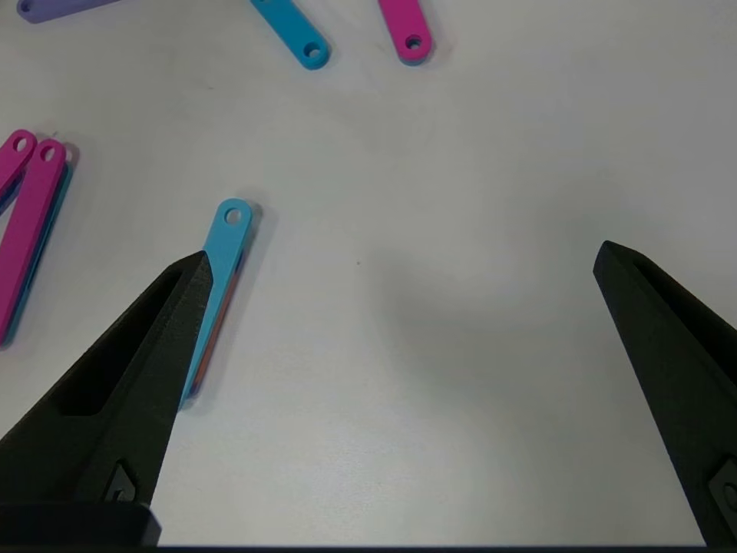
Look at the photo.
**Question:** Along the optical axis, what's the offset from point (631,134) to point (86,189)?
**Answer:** by 41 mm

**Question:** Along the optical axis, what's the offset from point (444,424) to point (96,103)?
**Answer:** by 68 mm

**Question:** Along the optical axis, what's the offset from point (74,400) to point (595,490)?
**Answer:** by 145 mm

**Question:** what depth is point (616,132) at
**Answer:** Looks like 258 mm.

